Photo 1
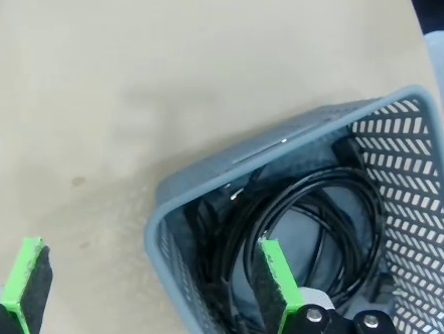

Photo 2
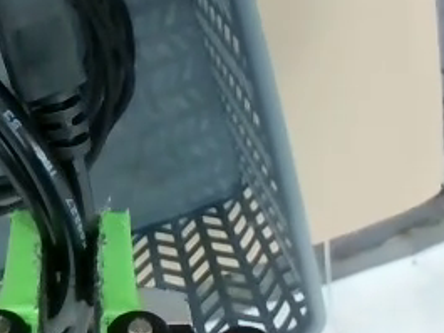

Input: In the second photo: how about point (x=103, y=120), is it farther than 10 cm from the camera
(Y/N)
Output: Y.
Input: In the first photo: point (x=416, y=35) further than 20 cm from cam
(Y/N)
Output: Y.
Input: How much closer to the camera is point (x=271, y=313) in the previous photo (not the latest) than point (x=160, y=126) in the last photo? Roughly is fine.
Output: 24 cm.
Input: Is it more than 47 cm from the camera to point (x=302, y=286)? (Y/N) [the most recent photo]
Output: N.
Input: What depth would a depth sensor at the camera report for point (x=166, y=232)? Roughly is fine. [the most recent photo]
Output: Approx. 38 cm.
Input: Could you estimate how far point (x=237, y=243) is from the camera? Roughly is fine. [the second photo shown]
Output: Approx. 36 cm.
